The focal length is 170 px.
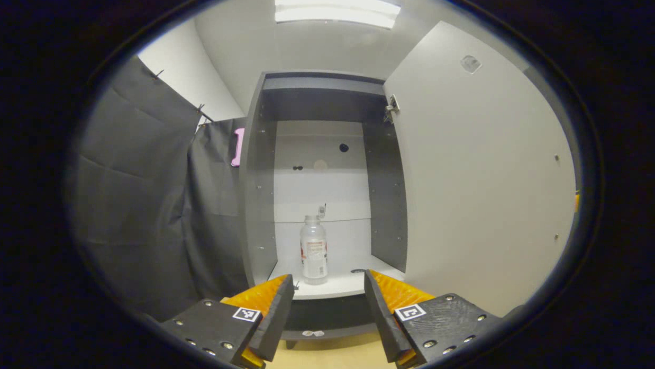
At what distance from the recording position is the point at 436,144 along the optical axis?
27.3 centimetres

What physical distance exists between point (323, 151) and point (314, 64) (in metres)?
2.148

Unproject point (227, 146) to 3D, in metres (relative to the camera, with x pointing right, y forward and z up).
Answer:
(-0.760, 1.105, 0.327)

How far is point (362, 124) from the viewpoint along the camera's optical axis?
0.708 metres

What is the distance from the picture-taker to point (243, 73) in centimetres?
182.0

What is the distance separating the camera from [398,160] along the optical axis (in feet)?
1.426

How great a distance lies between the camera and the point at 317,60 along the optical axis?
1759 mm

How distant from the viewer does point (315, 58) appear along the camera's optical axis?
1.724 m

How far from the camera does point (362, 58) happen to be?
170.2cm

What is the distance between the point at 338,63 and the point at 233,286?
117.71 inches

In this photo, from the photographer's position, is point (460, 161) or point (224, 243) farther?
point (224, 243)

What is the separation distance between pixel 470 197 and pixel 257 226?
1.447 feet

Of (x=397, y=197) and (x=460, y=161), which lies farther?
(x=397, y=197)

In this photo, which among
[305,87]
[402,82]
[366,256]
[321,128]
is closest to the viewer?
[402,82]

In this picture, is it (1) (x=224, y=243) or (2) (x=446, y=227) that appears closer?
(2) (x=446, y=227)

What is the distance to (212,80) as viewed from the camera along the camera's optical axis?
5.212 ft

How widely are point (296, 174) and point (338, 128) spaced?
0.990 feet

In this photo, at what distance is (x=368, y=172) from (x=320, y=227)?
14.30 inches

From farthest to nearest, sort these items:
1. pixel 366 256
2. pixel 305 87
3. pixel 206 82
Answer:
1. pixel 206 82
2. pixel 366 256
3. pixel 305 87

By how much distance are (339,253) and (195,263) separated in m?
0.930

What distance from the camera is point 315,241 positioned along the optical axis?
0.384 metres

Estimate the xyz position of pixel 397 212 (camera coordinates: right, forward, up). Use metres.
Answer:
(0.199, 0.449, -0.091)

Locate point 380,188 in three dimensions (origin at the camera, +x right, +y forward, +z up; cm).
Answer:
(18.2, 56.7, -1.5)
